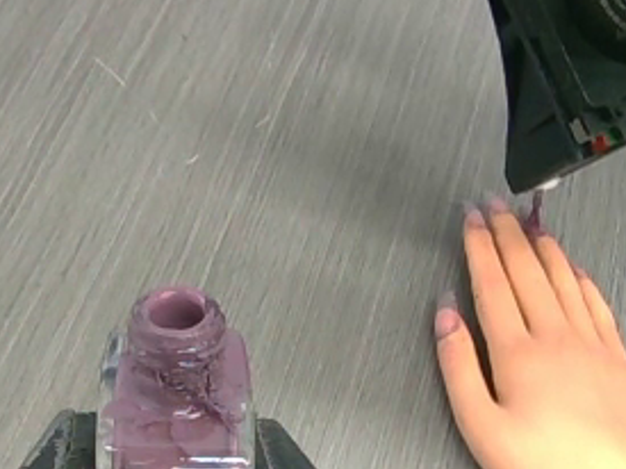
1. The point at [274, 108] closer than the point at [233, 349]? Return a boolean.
false
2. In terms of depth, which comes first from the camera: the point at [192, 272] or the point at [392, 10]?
the point at [192, 272]
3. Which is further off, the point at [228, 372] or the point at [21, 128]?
the point at [21, 128]
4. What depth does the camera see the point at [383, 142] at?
0.506 m
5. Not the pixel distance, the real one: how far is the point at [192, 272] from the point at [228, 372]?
0.335 m
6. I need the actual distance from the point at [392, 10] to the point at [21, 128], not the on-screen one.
0.234 m
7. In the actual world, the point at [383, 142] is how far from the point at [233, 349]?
0.396 m
